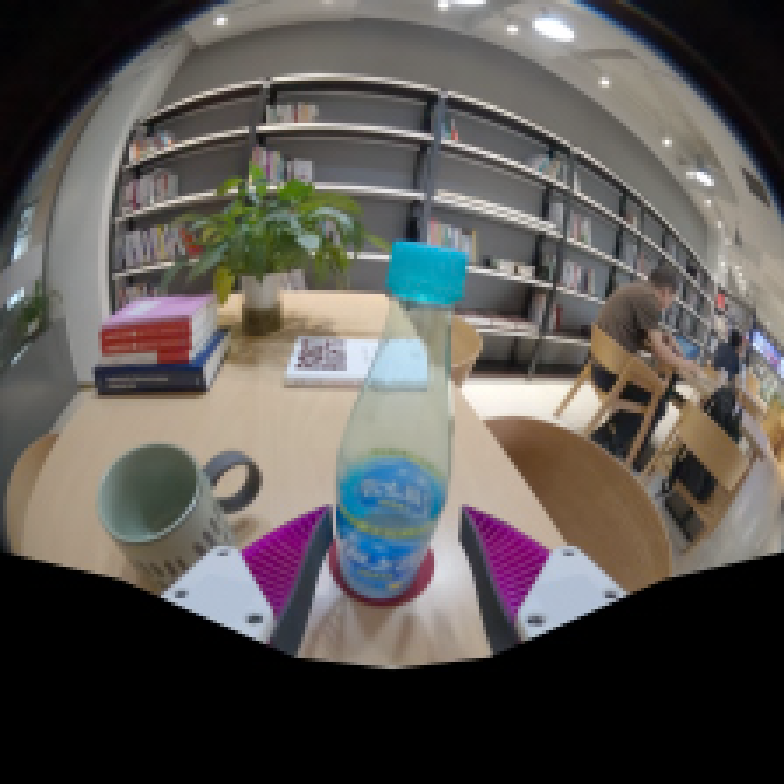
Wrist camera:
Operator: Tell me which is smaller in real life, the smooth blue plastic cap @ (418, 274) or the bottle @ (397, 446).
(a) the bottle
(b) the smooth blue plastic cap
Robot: (b) the smooth blue plastic cap
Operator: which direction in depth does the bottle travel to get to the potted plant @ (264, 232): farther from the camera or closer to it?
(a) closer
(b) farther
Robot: (b) farther
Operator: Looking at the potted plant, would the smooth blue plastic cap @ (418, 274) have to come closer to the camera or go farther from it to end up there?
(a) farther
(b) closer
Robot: (a) farther
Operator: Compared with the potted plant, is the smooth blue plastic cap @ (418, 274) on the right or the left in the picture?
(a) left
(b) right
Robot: (b) right
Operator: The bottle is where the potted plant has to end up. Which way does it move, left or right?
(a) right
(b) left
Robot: (a) right
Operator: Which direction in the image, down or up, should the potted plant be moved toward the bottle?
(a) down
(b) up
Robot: (a) down
